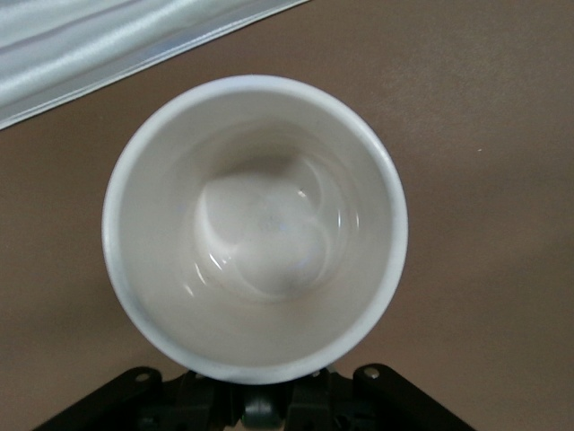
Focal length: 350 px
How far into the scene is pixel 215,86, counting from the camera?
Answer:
Depth: 10.4 centimetres.
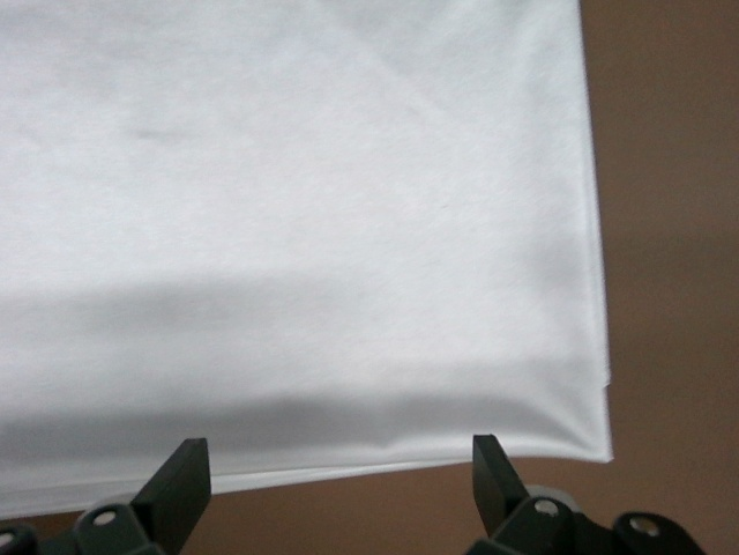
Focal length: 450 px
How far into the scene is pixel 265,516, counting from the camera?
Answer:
Depth: 26.9 centimetres.
